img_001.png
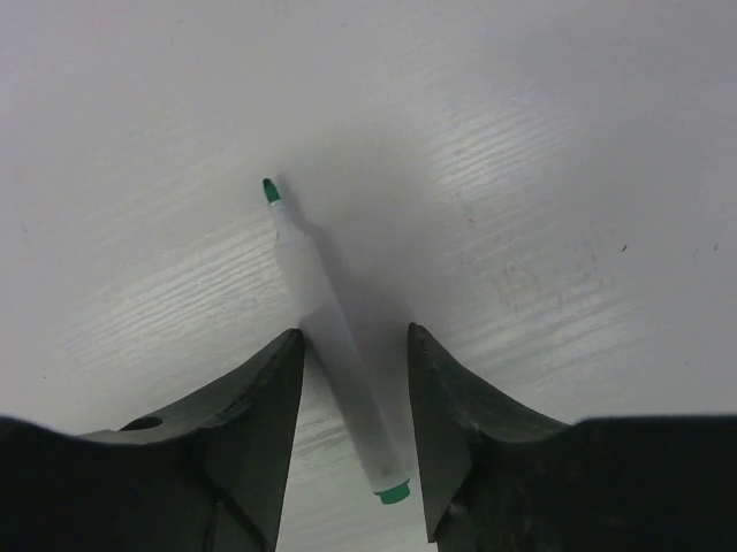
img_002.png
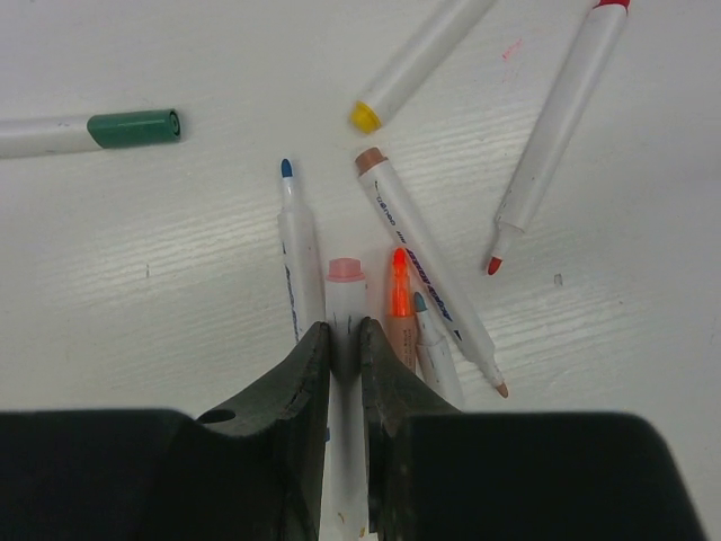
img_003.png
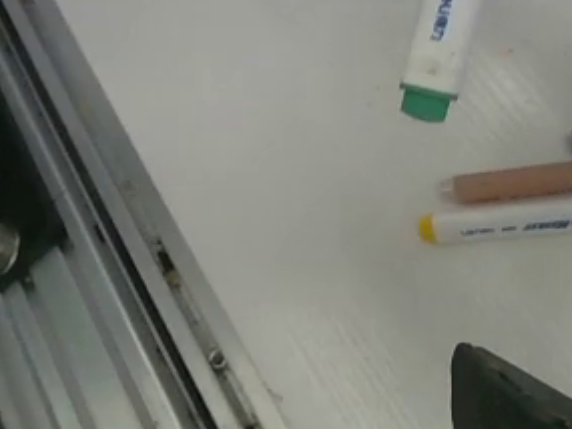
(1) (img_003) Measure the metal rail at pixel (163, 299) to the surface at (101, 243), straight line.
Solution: Measured in 3D, the distance from the metal rail at pixel (163, 299) to the surface at (101, 243) is 50 mm.
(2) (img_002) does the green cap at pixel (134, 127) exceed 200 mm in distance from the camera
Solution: Nope.
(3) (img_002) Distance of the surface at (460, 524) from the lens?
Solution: The surface at (460, 524) appears at a camera distance of 29 mm.
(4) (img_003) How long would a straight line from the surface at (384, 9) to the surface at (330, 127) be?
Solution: The surface at (384, 9) and the surface at (330, 127) are 57 mm apart.
